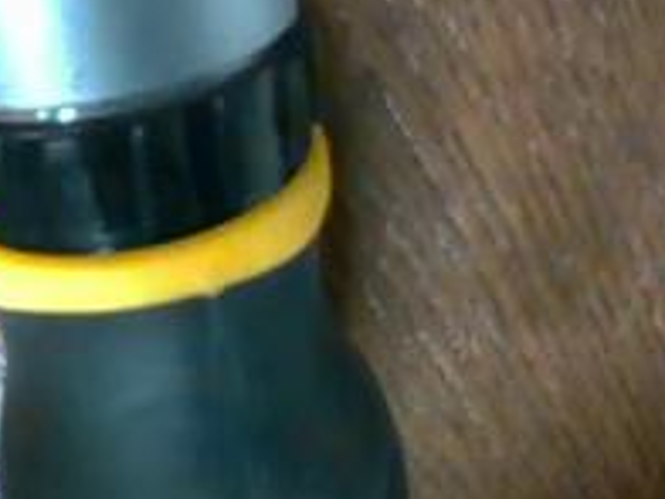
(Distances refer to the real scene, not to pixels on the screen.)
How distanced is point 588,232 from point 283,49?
0.173ft

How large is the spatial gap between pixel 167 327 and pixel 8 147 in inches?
0.52

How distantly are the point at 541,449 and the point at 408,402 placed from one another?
0.019 metres

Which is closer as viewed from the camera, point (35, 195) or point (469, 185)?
point (35, 195)

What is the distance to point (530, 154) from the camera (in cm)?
9.8

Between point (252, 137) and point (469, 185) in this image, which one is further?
point (469, 185)

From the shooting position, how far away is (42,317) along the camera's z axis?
60 millimetres

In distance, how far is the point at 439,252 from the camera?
10.1cm

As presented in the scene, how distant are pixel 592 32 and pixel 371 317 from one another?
3.1cm

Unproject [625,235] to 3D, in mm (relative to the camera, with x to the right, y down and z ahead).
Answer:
(27, -1, 108)

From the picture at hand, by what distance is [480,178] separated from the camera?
0.098 m

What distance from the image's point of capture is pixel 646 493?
13.1cm

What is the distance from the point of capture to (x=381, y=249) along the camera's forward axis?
0.098 meters

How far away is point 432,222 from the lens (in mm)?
98

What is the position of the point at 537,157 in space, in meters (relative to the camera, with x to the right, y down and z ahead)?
(0.017, -0.008, 0.099)

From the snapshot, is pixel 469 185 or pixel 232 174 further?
pixel 469 185

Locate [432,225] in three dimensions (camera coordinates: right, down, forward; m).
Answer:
(0.008, -0.002, 0.099)

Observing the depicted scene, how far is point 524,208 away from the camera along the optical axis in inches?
4.00

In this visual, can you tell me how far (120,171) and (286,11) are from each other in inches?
0.53

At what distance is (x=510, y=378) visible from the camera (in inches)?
4.44
